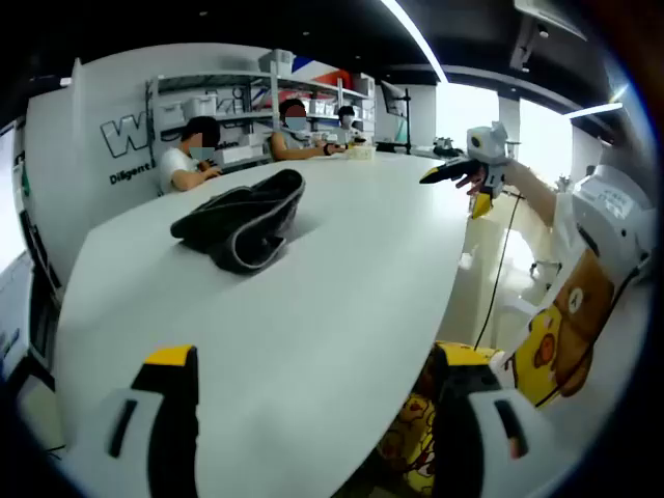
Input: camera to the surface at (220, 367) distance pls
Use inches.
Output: Approx. 6.7 inches.
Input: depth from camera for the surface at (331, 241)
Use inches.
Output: Approx. 15.1 inches.
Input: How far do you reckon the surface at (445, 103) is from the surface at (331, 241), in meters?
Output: Approx. 6.992 meters.
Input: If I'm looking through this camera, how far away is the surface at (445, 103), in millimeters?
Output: Approx. 4633 millimeters.
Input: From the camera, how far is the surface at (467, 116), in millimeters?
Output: Approx. 4456 millimeters.
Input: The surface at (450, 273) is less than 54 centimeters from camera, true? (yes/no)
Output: Yes.
